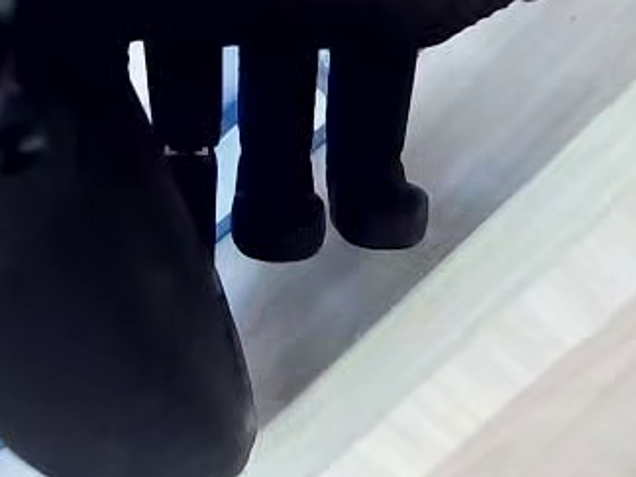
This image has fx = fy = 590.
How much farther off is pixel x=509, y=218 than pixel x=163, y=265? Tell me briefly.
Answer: The difference in camera distance, pixel x=509, y=218 minus pixel x=163, y=265, is 5.4 centimetres.
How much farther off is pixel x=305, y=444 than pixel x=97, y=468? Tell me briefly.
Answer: The difference in camera distance, pixel x=305, y=444 minus pixel x=97, y=468, is 5.7 centimetres.
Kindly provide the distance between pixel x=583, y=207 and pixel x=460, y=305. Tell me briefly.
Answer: Measured in 3D, the distance from pixel x=583, y=207 to pixel x=460, y=305 is 2.9 centimetres.
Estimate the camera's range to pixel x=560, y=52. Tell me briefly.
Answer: In this image, the depth of pixel x=560, y=52 is roughly 13.4 centimetres.
